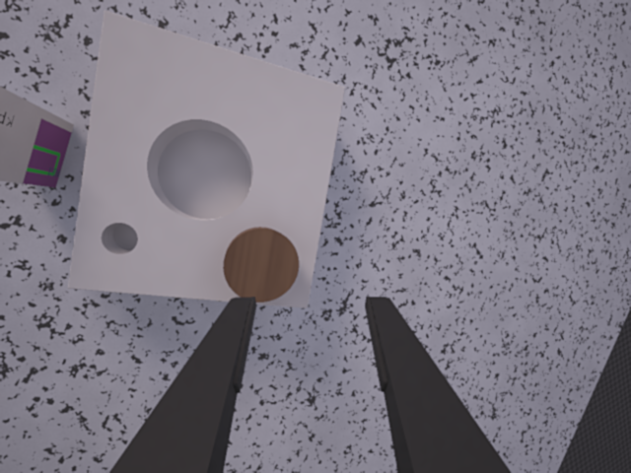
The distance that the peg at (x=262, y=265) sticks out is 15 millimetres.
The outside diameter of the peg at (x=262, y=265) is 41 millimetres.
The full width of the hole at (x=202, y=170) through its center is 55 millimetres.
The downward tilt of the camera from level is 74°.
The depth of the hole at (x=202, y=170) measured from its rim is 21 millimetres.
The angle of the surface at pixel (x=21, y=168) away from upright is 0°.
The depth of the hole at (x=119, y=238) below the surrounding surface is 15 millimetres.
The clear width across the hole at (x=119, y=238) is 17 millimetres.
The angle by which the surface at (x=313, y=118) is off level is 0°.
